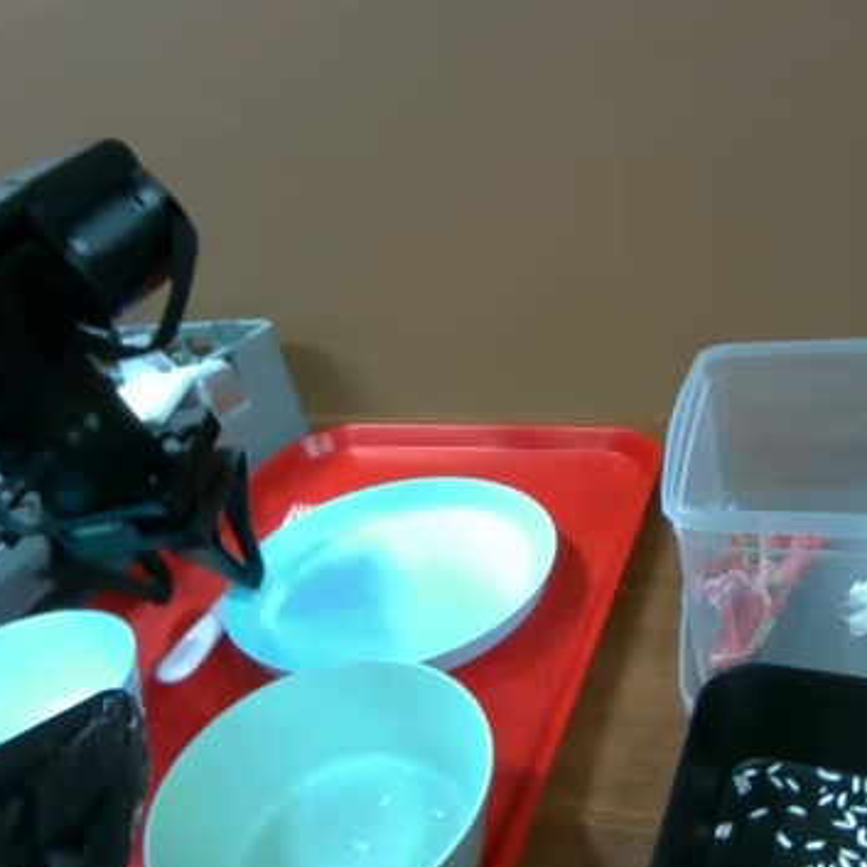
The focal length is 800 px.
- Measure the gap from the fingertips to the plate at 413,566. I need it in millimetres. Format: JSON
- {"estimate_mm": 382}
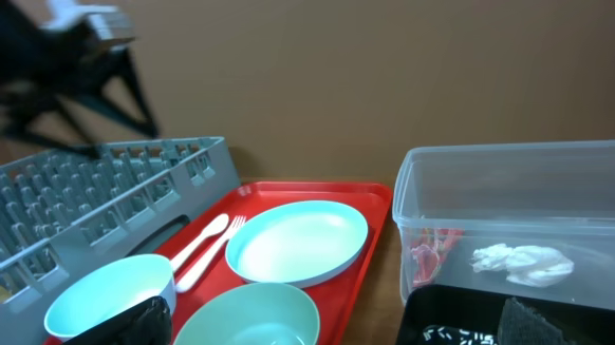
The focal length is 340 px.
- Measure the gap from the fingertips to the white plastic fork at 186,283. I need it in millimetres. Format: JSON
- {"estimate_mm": 371}
